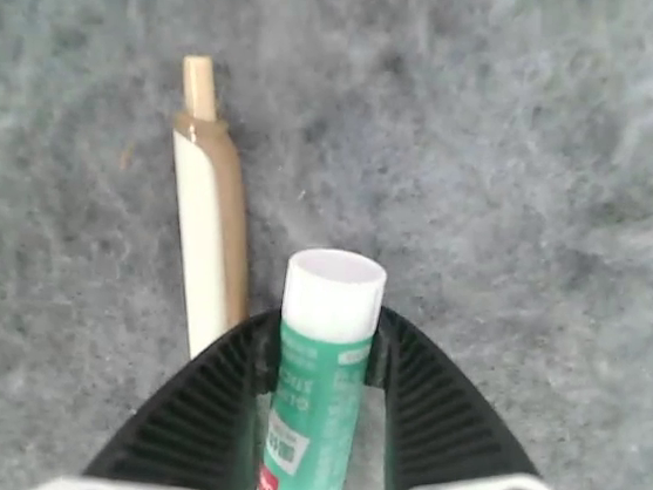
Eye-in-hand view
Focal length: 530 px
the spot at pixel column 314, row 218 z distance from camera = 0.121 m
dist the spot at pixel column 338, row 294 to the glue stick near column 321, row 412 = 0.028 m
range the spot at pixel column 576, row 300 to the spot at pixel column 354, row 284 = 0.058 m
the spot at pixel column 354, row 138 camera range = 0.115 m
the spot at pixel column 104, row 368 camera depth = 0.133 m
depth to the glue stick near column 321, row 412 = 0.117 m
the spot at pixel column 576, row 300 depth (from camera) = 0.126 m
